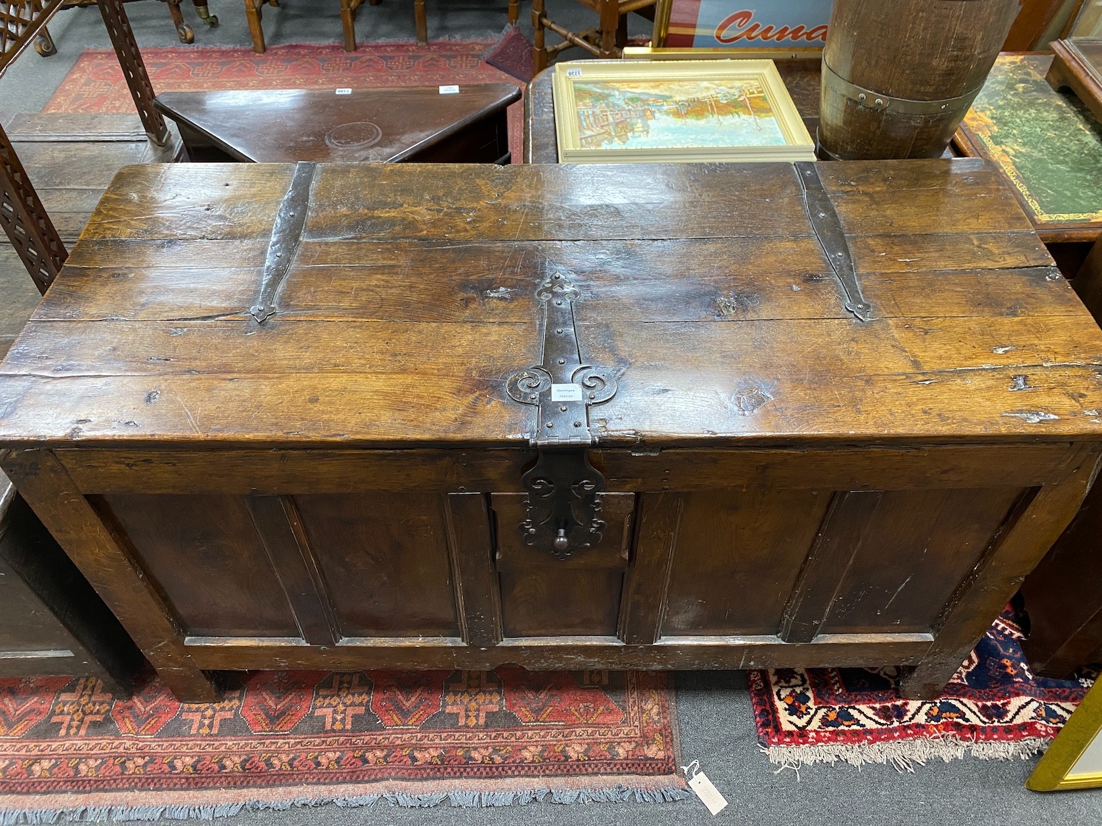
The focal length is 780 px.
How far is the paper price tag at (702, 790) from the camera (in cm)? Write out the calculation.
Opposite edges: (682, 765), (716, 814)
Real size ≈ 11.0 cm
Apparent size = √((716 − 682)² + (814 − 765)²) = 60 px
Distance from the camera = focal length × real size ÷ apparent size = 780 × 11.0 ÷ 60 = 143.0 cm
